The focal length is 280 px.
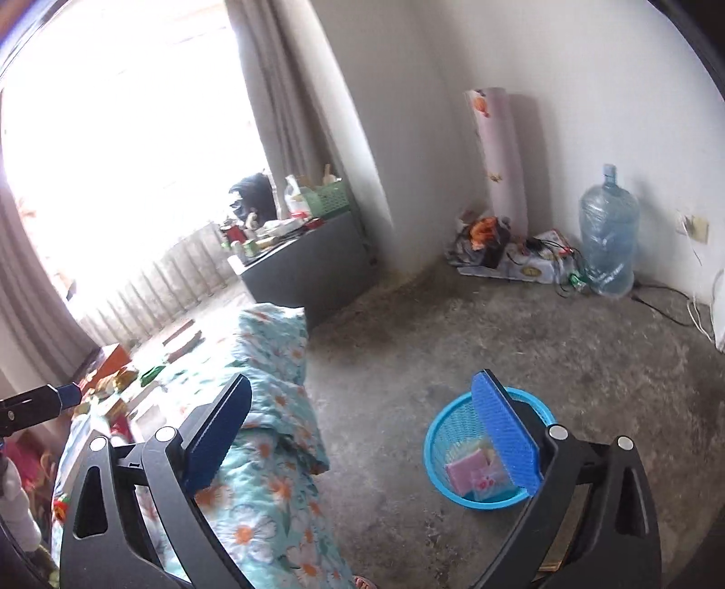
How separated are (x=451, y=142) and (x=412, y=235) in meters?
0.562

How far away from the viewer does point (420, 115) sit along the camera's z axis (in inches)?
43.22

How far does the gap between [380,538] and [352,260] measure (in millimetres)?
1119

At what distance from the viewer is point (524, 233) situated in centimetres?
110.9

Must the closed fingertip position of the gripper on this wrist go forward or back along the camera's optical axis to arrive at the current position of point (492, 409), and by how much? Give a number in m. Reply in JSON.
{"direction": "back", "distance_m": 0.036}

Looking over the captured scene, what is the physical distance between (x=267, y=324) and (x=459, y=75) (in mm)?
1434

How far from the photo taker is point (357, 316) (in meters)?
1.260

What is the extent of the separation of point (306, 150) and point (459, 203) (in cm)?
84.6

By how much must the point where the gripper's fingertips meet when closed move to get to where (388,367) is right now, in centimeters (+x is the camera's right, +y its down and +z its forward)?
(9.9, 20.0, 82.0)

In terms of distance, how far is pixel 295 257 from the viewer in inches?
44.85

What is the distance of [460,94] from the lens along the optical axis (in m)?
1.079

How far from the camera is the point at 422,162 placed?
1.190 m

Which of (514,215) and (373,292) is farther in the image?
(373,292)

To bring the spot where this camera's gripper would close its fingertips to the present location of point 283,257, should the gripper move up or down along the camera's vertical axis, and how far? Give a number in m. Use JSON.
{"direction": "up", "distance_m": 0.207}

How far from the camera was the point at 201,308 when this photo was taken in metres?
2.046

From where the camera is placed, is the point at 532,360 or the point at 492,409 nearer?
the point at 492,409

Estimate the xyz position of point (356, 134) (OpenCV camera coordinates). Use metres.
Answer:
(-0.012, -0.703, 1.048)

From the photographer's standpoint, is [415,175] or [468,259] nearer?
[468,259]

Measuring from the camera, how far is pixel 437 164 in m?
1.234

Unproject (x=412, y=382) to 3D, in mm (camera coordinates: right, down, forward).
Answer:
(169, 267, 857)

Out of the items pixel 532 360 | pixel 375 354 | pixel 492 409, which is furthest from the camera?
pixel 375 354

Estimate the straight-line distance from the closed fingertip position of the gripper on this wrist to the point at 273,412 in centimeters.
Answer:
25.8

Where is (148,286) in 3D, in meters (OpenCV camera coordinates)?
(-1.833, -0.110, 1.917)

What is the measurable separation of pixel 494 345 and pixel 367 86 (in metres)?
1.135

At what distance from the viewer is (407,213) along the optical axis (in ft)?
4.074

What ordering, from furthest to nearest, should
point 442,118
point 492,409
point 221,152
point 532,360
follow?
point 221,152 → point 442,118 → point 532,360 → point 492,409

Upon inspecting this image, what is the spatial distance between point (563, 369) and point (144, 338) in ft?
9.646
